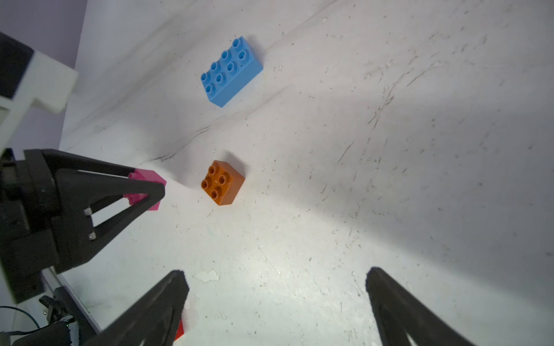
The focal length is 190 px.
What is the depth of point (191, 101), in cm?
25.2
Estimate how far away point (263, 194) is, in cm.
19.3
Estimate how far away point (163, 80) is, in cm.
28.4
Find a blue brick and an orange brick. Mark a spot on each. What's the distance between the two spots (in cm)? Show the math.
Blue brick: at (229, 73), depth ~ 20.0 cm
Orange brick: at (222, 183), depth ~ 19.1 cm
Offset across the image ~ 10.4 cm
Depth offset = 20.0 - 19.1 = 0.9 cm
Straight-line distance = sqrt(offset across the image**2 + depth offset**2) = sqrt(10.4**2 + 0.9**2) = 10.4 cm
